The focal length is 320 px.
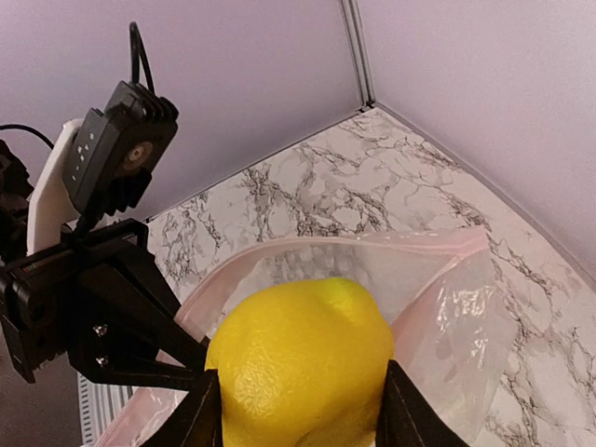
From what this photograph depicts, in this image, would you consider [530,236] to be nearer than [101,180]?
No

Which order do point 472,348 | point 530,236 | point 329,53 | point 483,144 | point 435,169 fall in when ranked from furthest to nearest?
point 329,53 → point 435,169 → point 483,144 → point 530,236 → point 472,348

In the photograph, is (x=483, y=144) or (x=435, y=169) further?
(x=435, y=169)

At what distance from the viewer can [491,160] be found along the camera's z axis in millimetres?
494

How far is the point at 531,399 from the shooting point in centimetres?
27.6

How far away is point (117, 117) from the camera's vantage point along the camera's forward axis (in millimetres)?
95

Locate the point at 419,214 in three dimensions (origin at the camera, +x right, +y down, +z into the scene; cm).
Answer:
(21.5, -1.1, 50.9)

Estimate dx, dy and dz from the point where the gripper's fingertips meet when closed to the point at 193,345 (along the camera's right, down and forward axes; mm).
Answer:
(-44, 2, 36)

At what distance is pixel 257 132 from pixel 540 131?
0.611 m

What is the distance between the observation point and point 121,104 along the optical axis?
9.9 centimetres

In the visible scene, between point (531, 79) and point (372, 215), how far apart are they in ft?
1.120

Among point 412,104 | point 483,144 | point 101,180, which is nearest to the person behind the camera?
point 101,180

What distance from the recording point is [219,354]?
88 millimetres

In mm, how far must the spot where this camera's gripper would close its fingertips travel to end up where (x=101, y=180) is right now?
98

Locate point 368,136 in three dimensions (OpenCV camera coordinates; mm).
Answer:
(171, -187, 679)

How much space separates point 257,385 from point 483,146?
0.580 metres

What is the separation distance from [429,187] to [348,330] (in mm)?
517

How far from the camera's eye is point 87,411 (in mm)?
426

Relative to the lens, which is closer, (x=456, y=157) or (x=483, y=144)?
(x=483, y=144)

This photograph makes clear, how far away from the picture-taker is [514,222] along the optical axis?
43.9cm

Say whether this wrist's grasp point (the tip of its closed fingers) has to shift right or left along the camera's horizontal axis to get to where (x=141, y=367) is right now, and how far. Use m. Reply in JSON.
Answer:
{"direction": "left", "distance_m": 0.076}

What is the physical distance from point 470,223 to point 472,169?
13.7cm

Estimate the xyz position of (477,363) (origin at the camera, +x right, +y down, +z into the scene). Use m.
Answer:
(0.235, 0.179, 0.330)

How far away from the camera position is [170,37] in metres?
0.548

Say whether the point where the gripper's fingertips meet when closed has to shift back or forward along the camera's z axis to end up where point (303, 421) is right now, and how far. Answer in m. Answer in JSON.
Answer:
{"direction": "back", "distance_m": 0.022}

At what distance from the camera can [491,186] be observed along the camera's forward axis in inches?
19.65

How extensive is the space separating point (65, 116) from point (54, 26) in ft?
0.643
